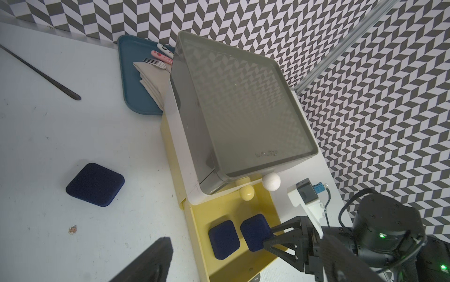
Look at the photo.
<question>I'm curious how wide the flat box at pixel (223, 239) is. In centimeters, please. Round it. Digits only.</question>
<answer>6</answer>
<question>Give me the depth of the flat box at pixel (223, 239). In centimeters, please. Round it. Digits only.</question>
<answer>33</answer>
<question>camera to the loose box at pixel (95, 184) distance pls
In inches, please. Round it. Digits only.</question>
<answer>10</answer>
